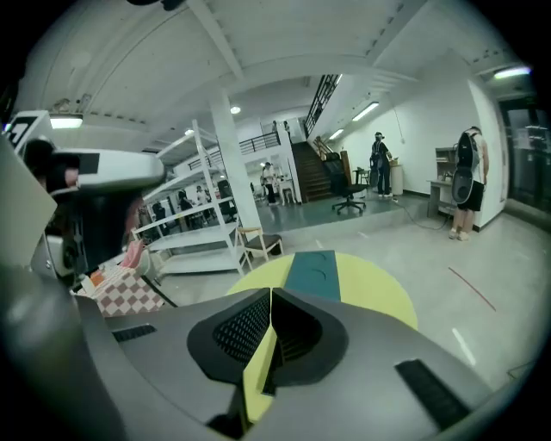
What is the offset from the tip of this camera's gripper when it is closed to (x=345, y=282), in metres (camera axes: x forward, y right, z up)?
(0.257, 0.237, -0.139)

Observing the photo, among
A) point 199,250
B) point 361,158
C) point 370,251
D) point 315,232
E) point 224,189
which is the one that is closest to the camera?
point 370,251

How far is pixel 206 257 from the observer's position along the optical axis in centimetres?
188.6

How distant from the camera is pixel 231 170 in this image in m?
1.639

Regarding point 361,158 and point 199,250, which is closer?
point 199,250

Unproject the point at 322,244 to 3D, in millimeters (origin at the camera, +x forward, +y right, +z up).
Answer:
(1855, 724, -319)

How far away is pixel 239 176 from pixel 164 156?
1019 millimetres

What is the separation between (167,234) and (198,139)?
8.538 feet

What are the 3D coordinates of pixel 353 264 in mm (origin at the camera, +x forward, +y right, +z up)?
(426, 295, -156)

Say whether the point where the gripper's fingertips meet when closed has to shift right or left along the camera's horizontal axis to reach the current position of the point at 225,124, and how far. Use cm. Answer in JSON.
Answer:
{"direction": "left", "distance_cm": 65.3}

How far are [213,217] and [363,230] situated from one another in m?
4.755

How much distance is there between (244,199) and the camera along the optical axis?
178.5cm

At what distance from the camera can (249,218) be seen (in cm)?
186.5

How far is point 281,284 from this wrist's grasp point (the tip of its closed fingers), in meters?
0.372

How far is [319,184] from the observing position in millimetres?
3717

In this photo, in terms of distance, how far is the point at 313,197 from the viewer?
346.9 cm

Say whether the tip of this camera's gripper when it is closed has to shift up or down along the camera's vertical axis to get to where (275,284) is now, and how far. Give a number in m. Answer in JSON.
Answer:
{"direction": "down", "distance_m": 0.170}

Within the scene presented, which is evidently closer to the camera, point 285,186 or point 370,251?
point 370,251

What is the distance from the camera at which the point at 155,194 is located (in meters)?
1.348

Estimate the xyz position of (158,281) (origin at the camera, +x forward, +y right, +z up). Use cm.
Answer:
(170.1, -198.4, -101.1)

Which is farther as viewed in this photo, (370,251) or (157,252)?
(157,252)

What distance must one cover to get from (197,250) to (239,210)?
1.290m

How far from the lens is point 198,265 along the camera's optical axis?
1706mm

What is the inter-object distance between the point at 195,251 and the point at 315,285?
2.545 metres

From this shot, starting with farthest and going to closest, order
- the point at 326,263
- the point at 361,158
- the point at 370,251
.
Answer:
the point at 361,158, the point at 370,251, the point at 326,263

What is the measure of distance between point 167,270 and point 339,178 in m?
3.238

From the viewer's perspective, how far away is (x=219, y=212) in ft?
4.418
